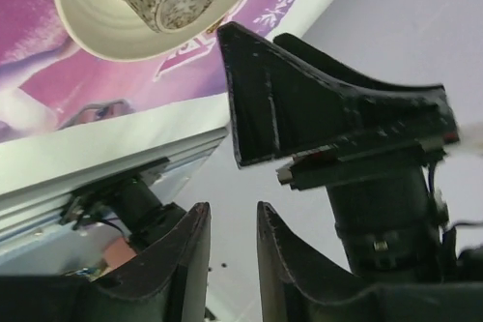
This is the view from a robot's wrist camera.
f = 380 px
> Cropping away the half of the image with the part of the plate @ (99, 20), which half would be kept, right or left?
right
> Want the plate @ (99, 20) closer to the image centre? Push it from which side, right or left?
left
